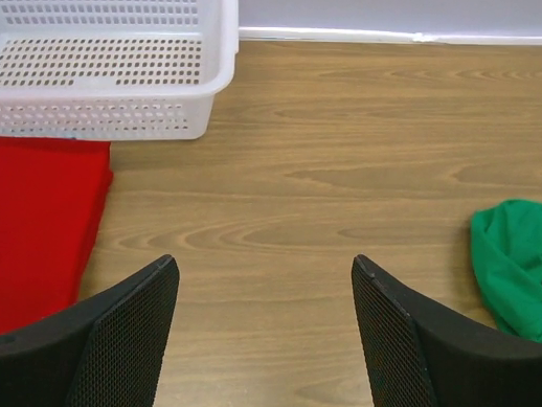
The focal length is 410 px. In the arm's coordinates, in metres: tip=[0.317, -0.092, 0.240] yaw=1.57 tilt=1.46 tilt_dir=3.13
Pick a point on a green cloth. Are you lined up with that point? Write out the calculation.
Green cloth: at (541, 256)
Going straight down, the gripper lands at: (255, 387)
Offset right in the picture ≈ 0.241 m
Offset up in the picture ≈ 0.095 m
Picture right, in the arm's axes = (cos(yaw), sin(yaw)) = (cos(1.57), sin(1.57)) = (0.001, 1.000)
Picture up, in the arm's axes = (-sin(yaw), cos(yaw)) = (-1.000, 0.001)
Move = offset right × picture right + offset up × picture up = 0.241 × (0.001, 1.000) + 0.095 × (-1.000, 0.001) = (-0.095, 0.241) m
New position = tip + move = (0.317, -0.092) + (-0.095, 0.241) = (0.222, 0.149) m
Distance to move = √((-0.095)² + 0.241²) = 0.259 m
Lined up (within 0.02 m)? 0.259 ≥ 0.02, so no
